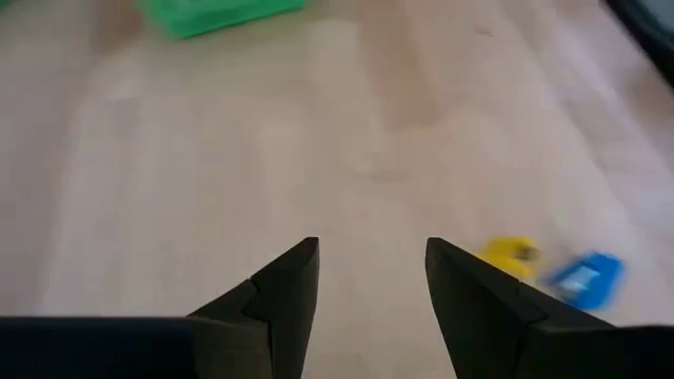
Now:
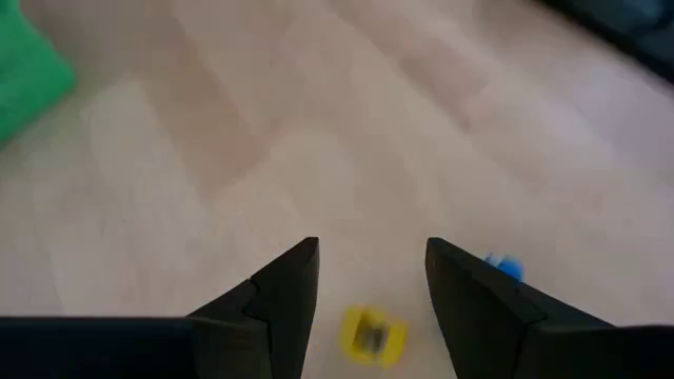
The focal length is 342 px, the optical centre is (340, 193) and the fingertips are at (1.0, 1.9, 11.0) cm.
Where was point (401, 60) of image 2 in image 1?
[564, 100]
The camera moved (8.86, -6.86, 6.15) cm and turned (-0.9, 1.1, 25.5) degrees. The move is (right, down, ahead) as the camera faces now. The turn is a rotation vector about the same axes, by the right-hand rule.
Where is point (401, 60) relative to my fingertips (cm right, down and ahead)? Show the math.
In image 1: (564, 100)
Lens distortion: small
With the camera's turn undone = (564, 100) rotated by (0.9, -1.1, -25.5) degrees = (494, 10)
Disparity in x = 494 − 401 = 93 px
Pixels from centre = 494 − 340 = 154 px
Depth = (focal length × move right − pixels from centre × move ahead) / disparity = (342 × 8.86 − 154 × 6.15) / 93 = (3030.12 − 947.1) / 93 = 2083.02 / 93 = 22.4 cm
Right of the camera = (x − centre x) × depth / focal length = (401 − 340) × 22.4 / 342 = 4.0 cm
Down from the camera = (y − centre y) × depth / focal length = (60 − 193) × 22.4 / 342 = -8.7 cm
From the fingertips = (right, down, depth) − fingertips = (4.0, -8.7, 22.4) − (1.0, 1.9, 11.0) = (3.0, -10.6, 11.4) cm
Would the fingertips close on that exact spot? no
